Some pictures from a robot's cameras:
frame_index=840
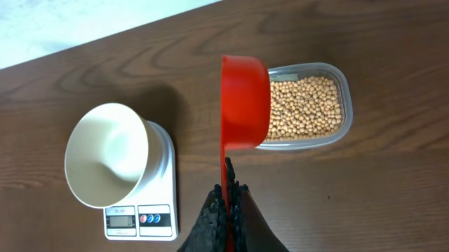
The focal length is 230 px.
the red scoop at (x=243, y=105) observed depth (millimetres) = 99
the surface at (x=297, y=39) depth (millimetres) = 414
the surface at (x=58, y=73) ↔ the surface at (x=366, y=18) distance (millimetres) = 710
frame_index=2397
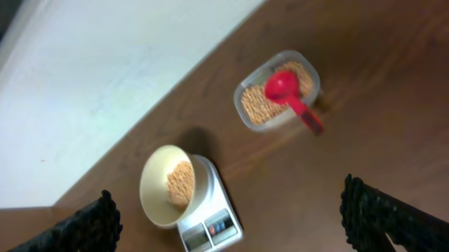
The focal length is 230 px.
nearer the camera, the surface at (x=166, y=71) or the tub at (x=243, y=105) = tub at (x=243, y=105)
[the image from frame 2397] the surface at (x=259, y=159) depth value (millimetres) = 487
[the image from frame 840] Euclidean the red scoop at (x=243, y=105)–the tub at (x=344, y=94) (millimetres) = 259
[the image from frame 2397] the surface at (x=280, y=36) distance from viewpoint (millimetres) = 530
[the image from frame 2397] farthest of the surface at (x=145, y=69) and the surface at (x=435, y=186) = surface at (x=145, y=69)
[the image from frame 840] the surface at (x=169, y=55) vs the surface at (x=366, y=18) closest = surface at (x=366, y=18)
